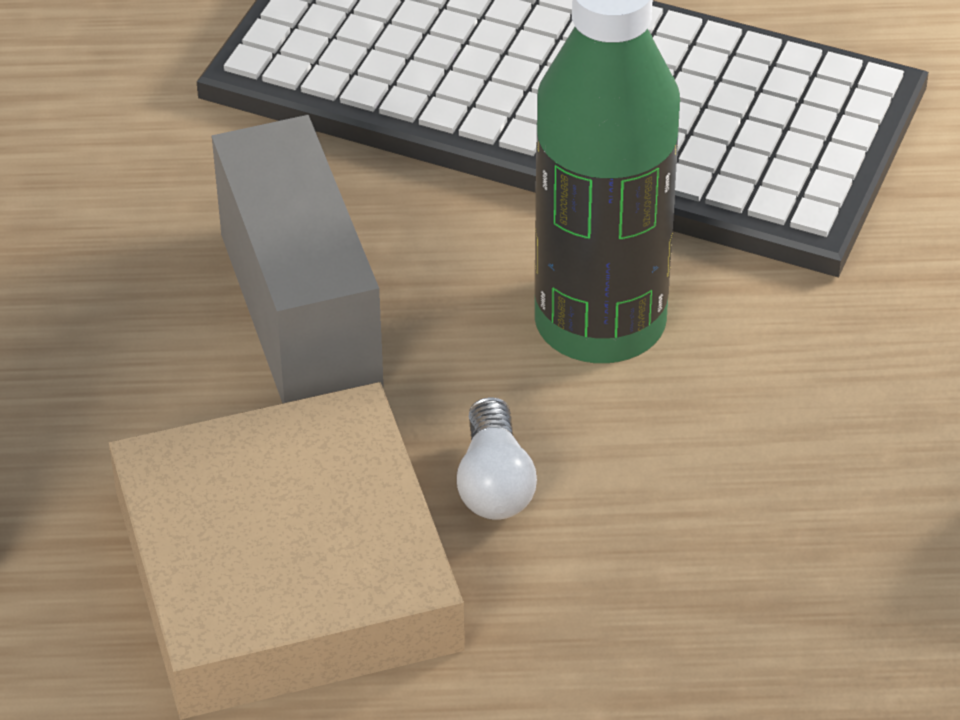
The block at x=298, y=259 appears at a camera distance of 1135 millimetres.
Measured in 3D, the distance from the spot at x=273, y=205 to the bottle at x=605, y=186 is 143 millimetres.
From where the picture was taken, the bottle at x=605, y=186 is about 1102 millimetres away.
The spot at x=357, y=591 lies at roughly 1054 millimetres from the camera.
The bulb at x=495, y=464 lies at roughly 1097 millimetres from the camera.
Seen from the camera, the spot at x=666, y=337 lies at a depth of 1184 millimetres.
